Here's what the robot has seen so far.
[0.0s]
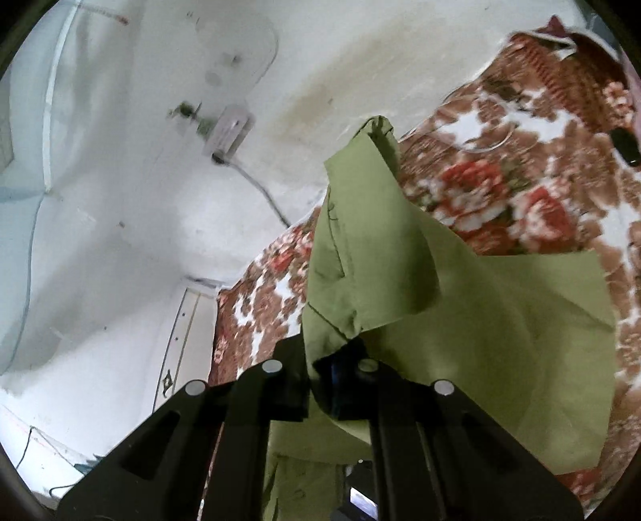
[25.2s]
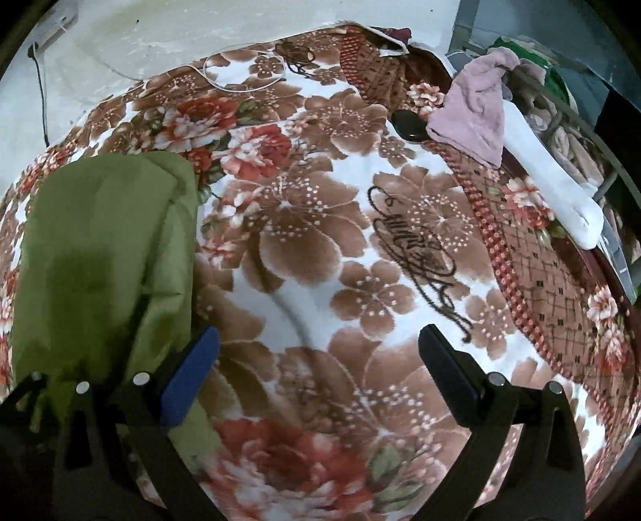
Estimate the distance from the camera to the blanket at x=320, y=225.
29.3 centimetres
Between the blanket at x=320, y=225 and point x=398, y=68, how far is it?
51.1 centimetres
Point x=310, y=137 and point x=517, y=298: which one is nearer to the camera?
point x=517, y=298
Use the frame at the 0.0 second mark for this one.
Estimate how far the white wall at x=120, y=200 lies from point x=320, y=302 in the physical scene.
123.8 centimetres
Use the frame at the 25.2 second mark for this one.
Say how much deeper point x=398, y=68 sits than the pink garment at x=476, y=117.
6.4 centimetres
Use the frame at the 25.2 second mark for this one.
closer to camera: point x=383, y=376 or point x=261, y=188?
point x=383, y=376
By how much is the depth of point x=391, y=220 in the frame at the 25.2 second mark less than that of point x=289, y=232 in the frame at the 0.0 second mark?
62.2 centimetres
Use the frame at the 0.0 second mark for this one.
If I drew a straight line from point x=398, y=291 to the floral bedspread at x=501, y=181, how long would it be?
47.1 centimetres
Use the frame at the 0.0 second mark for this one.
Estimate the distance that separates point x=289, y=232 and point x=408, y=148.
54.3 centimetres
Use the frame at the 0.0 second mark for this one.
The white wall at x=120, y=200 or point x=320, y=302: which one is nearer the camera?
point x=320, y=302
